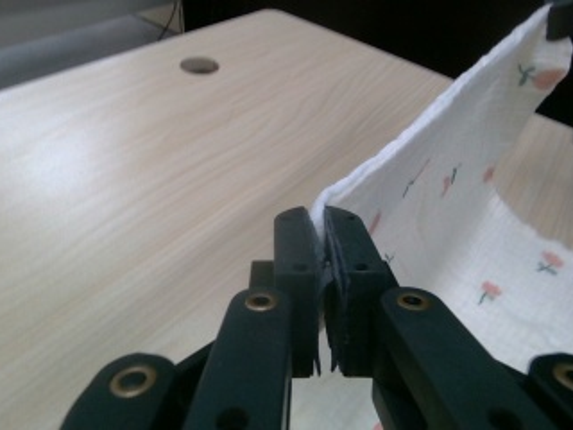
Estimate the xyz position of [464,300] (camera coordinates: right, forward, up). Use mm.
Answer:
(131, 289, -63)

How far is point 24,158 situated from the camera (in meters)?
0.33

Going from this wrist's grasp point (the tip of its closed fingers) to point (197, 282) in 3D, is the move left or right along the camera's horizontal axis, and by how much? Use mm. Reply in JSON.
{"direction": "left", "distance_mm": 69}

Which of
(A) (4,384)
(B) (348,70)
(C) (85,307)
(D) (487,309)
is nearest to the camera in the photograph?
(A) (4,384)

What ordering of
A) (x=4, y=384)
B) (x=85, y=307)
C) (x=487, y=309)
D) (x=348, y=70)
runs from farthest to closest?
(x=348, y=70) → (x=487, y=309) → (x=85, y=307) → (x=4, y=384)

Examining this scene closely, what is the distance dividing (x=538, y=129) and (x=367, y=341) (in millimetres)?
520

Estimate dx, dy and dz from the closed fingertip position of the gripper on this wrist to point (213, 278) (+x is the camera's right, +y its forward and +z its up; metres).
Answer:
(-0.058, 0.159, -0.037)

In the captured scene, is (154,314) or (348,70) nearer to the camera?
(154,314)

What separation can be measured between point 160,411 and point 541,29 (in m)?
0.29

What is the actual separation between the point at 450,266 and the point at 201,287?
0.626ft

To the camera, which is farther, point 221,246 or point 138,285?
point 221,246

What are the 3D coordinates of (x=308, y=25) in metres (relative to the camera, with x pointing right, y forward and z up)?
(0.036, 0.624, 0.304)

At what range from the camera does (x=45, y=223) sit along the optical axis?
0.29 meters

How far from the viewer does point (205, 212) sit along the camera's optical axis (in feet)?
1.04

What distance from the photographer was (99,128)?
0.38 m

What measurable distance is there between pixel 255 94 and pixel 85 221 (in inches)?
9.89

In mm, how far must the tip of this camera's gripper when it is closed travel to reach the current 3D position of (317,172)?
262

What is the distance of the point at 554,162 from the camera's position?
438 millimetres

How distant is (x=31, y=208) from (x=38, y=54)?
1513mm

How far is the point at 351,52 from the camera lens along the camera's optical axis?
0.57 m

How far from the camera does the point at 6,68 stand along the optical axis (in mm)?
1348

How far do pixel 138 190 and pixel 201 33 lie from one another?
336 millimetres

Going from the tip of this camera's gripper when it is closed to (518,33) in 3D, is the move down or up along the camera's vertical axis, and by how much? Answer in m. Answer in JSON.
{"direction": "up", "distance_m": 0.111}

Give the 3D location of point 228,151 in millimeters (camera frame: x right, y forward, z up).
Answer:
(-57, 375, 61)

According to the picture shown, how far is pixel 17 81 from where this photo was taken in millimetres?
1339

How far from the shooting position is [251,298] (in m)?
0.07

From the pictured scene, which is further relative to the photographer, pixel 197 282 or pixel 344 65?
pixel 344 65
